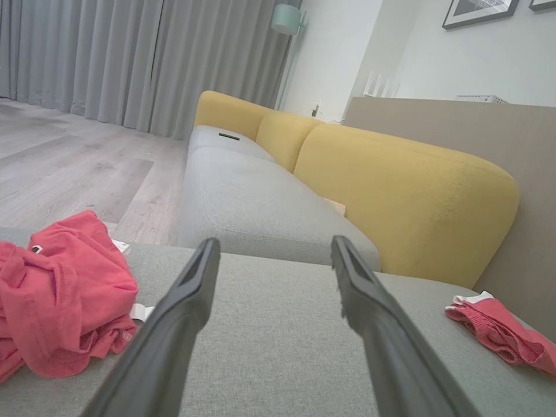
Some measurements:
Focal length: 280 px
**Work out how far point (187, 106) is from the camera's viewpoint. (Unit: cm) Just the number.**
353

**Point (55, 83) or point (492, 29), which one's closer?**
point (492, 29)

**Which lies at the greater depth: point (25, 155) or point (191, 72)?**
point (191, 72)

**please estimate depth for point (330, 43)
(Unit: cm) Just the number.**
243

**What is the distance between the camera and point (317, 198) (cm)? Just the number.**
115

